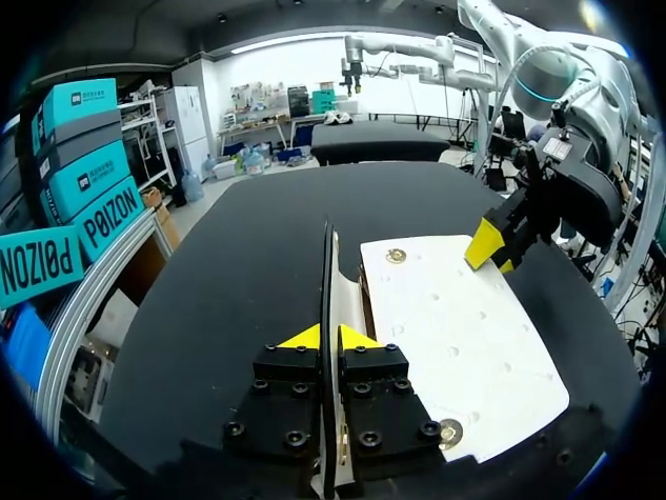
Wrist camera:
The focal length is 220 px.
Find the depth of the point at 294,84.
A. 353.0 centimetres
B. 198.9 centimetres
A. 353.0 centimetres
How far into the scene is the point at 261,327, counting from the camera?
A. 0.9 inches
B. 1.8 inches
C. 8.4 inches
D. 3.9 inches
C. 8.4 inches
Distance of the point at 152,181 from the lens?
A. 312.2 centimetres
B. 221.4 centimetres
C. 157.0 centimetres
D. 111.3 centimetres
B. 221.4 centimetres
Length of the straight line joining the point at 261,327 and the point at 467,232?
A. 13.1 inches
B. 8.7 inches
A. 13.1 inches
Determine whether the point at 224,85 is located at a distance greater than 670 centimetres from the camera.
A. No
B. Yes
A. No
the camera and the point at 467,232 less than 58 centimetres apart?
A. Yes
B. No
A. Yes
